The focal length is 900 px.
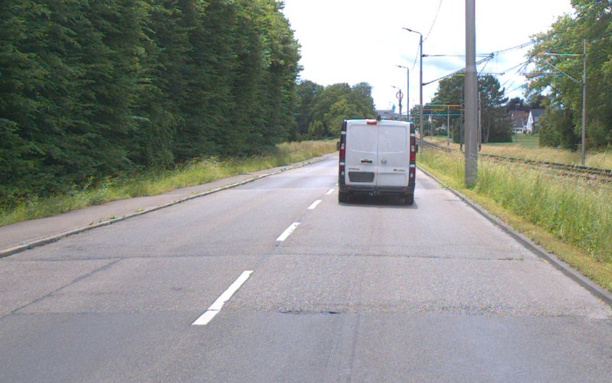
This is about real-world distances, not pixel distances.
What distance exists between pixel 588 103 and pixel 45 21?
56.2 meters

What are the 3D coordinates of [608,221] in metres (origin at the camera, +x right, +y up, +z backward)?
(3.99, -0.38, -11.58)

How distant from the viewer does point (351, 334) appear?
728cm

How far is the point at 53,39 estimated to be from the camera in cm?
2528

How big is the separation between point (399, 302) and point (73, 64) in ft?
68.8

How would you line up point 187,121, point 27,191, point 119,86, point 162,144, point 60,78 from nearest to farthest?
1. point 27,191
2. point 60,78
3. point 119,86
4. point 162,144
5. point 187,121

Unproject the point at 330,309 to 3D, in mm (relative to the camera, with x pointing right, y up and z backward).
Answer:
(235, -1041, -8449)

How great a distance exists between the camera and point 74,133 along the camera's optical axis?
2969 centimetres

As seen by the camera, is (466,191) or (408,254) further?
(466,191)

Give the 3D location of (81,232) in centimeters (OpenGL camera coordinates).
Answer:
(-386, -67, -1612)

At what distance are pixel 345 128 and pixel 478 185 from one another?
20.9 ft

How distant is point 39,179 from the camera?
26.7 metres

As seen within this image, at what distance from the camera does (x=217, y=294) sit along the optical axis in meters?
9.21

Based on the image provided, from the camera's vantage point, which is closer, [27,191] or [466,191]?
[27,191]

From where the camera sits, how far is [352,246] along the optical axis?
12.9m

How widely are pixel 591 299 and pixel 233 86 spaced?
4741 cm

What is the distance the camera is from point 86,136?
28101mm

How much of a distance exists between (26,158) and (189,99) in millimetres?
19454

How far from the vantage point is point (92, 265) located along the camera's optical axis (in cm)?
1158

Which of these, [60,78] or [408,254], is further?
[60,78]

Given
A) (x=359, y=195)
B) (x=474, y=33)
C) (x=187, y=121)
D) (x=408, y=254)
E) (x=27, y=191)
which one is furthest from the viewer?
(x=187, y=121)

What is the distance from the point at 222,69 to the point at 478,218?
31549 mm

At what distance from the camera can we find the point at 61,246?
1413 cm
